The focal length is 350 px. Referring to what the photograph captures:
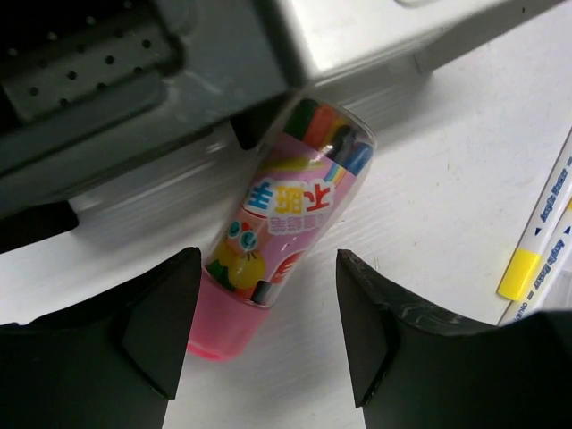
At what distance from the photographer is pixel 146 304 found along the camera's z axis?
0.092 metres

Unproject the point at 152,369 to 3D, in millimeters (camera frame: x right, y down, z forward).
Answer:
(-35, 42, 97)

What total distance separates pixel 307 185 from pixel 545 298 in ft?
0.594

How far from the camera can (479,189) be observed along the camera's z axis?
8.09 inches

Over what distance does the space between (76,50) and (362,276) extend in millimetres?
150

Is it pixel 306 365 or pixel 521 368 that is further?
pixel 306 365

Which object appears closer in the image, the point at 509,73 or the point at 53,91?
the point at 53,91

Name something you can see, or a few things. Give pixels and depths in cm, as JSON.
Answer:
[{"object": "stubby pink cylinder", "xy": [276, 246], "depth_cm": 15.3}, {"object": "desk", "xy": [429, 206], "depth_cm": 20.3}, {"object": "yellow-tipped pen", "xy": [535, 242], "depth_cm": 21.0}]

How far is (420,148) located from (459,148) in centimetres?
2.4

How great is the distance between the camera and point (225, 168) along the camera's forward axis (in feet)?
0.611

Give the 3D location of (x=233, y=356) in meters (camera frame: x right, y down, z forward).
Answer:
(-0.021, 0.065, 0.164)

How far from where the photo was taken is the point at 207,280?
0.156 m

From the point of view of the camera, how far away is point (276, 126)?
158 millimetres

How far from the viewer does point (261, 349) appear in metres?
0.200

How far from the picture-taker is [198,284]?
0.483 ft

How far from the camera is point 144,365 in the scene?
0.299 feet

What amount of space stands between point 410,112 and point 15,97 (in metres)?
0.192
